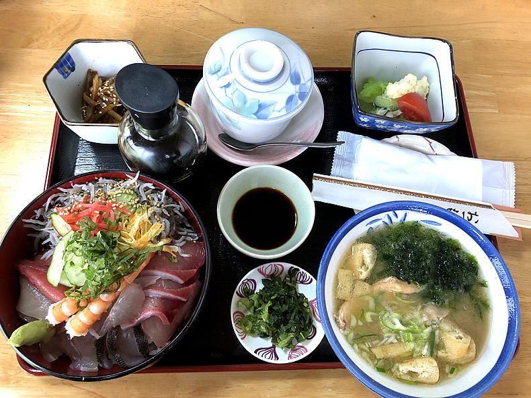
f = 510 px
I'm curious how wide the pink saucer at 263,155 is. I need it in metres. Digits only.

0.106

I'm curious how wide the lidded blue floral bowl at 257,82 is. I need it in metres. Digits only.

0.089

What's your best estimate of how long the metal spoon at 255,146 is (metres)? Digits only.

0.112

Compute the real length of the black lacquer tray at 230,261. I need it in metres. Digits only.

0.465

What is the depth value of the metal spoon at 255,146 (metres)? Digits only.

0.456

